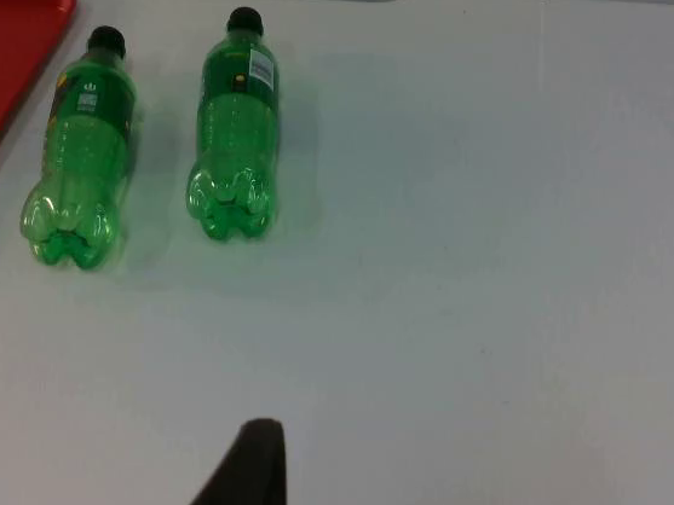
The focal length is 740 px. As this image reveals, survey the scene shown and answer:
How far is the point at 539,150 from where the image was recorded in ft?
1.90

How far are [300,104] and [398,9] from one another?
0.555ft

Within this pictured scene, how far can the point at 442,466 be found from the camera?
406 millimetres

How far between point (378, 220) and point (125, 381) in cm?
20.7

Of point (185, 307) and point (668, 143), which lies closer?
point (185, 307)

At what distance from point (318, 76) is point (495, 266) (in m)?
0.25

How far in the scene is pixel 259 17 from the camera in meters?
0.65

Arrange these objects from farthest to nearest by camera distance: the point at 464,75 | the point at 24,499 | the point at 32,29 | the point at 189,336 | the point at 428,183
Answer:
1. the point at 32,29
2. the point at 464,75
3. the point at 428,183
4. the point at 189,336
5. the point at 24,499

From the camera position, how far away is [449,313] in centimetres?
47.6

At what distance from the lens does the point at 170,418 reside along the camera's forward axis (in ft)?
1.40

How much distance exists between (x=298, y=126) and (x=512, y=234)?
7.77 inches

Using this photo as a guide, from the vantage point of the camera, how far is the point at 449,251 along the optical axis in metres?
0.51

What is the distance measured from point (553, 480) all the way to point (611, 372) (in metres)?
0.08

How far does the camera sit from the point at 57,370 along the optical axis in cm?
45.0

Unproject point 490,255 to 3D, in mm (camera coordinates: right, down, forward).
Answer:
(105, 2, 508)

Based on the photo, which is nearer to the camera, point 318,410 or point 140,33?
point 318,410

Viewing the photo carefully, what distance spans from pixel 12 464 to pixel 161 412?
0.09m

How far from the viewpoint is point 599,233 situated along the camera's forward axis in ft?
1.71

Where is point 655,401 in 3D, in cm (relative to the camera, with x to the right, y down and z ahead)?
(18.3, 8.6, 43.2)

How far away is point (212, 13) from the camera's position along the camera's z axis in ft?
2.35

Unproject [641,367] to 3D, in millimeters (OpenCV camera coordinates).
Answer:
(182, 69, 448)

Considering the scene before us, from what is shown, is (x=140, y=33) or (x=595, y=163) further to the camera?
(x=140, y=33)

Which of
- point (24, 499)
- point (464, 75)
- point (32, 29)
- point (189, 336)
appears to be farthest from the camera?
point (32, 29)
